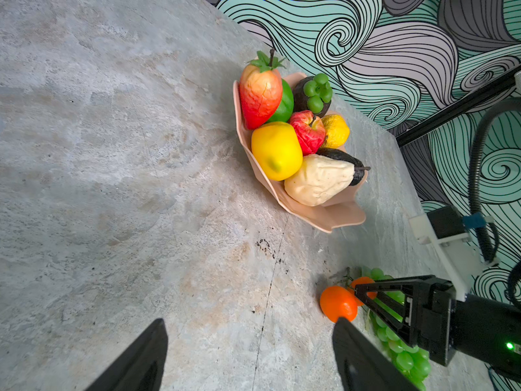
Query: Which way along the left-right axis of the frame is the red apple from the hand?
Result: Right
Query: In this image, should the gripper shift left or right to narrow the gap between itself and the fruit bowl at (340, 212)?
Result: Right
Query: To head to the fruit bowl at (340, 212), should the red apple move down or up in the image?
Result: Down
